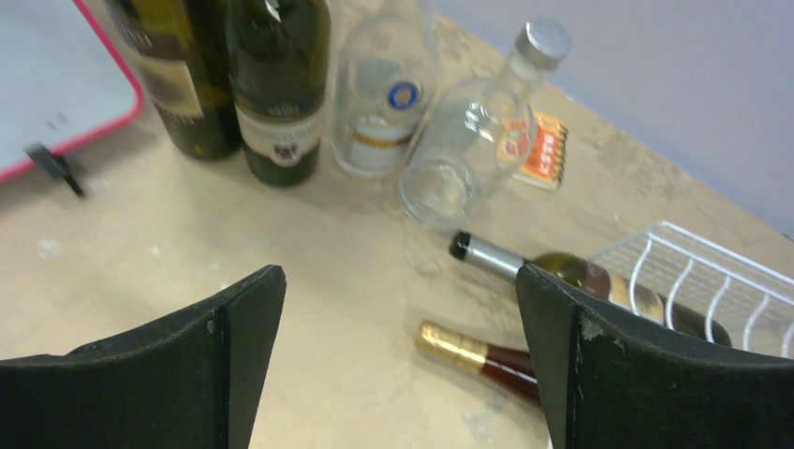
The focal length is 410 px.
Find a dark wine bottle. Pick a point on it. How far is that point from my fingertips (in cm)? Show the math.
Where the fingertips would meet: pixel (400, 272), depth ≈ 15.0 cm
Dark wine bottle: pixel (500, 364), depth ≈ 36.1 cm
Forward = object depth − fingertip depth = 36.1 − 15.0 = 21.1 cm
Right of the fingertips ≈ 8.7 cm
Down from the fingertips ≈ 10.3 cm
Distance = √(forward² + right² + down²) = √(21.1² + 8.7² + 10.3²) = 25.0 cm
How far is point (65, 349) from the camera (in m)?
0.328
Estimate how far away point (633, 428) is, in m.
0.075
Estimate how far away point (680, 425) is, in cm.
6.3
